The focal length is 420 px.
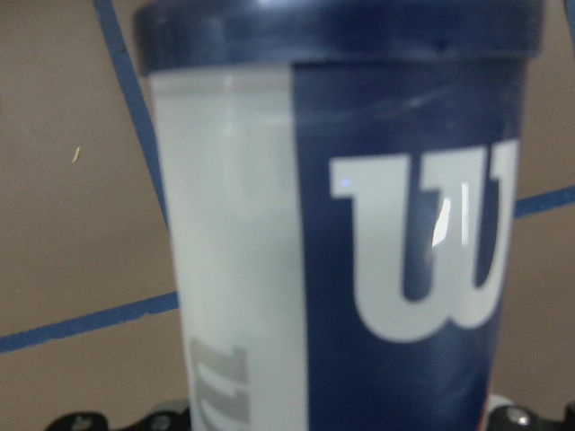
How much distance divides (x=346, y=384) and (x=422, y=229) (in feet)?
0.18

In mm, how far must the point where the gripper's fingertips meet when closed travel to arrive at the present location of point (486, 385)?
65

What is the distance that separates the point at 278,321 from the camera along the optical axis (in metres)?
0.10

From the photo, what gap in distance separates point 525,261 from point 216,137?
0.20 m

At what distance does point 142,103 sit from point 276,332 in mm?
174

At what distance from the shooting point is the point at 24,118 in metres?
0.23

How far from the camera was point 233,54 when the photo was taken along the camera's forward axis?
0.13 m

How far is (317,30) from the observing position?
0.12 m

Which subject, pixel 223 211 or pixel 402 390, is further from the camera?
pixel 402 390

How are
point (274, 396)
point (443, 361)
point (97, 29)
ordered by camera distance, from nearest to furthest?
point (274, 396) → point (443, 361) → point (97, 29)

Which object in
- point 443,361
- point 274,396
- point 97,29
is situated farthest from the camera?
point 97,29

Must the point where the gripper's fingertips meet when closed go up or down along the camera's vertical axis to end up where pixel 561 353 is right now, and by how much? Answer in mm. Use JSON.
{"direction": "down", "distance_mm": 23}

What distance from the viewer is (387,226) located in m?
0.12

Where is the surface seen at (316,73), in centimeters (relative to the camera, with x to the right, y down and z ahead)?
(0.8, -3.9, 11.6)

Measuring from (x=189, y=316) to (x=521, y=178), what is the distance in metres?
0.20

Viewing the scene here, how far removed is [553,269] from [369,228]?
0.18m

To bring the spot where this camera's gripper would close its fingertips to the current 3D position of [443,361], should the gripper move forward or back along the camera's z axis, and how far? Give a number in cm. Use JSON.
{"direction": "back", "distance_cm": 3.1}

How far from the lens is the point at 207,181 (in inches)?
4.48

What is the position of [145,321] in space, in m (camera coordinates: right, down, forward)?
(-0.084, 0.062, 0.244)

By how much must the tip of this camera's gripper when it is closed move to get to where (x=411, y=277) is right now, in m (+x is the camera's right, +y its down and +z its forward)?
(0.026, -0.038, -0.031)

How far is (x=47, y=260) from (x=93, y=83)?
10.5 cm

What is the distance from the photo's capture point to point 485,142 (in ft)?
0.49

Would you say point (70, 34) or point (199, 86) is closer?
point (199, 86)

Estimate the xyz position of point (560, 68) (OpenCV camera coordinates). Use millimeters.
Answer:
(146, -79, 223)

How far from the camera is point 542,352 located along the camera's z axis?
24.2 centimetres

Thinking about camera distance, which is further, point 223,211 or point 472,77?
point 472,77

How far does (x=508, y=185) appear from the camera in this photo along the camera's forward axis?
0.23m
